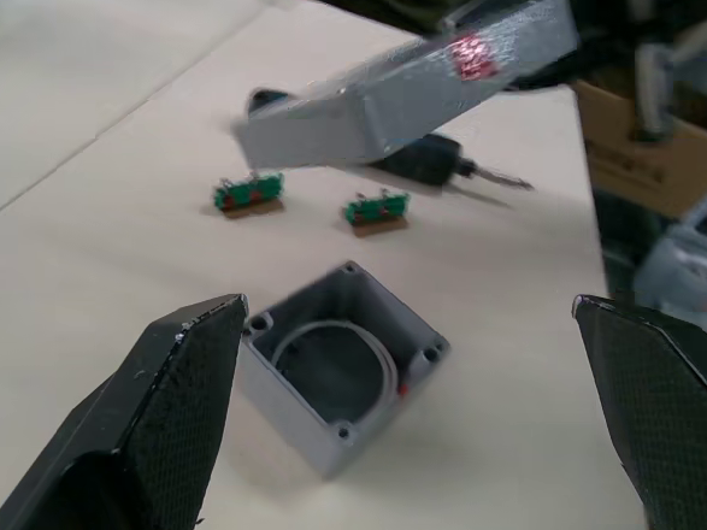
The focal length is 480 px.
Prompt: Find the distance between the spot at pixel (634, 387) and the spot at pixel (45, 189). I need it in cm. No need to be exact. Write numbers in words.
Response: thirty-five centimetres

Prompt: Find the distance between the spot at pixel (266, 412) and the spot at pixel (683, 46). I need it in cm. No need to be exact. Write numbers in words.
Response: twenty-three centimetres

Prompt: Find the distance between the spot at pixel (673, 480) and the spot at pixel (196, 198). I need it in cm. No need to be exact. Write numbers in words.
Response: thirty-one centimetres

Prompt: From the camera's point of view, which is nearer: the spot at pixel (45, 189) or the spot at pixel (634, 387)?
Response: the spot at pixel (634, 387)

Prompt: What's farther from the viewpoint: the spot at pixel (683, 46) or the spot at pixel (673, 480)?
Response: the spot at pixel (683, 46)

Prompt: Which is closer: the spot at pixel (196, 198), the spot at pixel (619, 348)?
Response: the spot at pixel (619, 348)

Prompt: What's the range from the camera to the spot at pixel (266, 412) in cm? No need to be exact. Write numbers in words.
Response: twenty-two centimetres

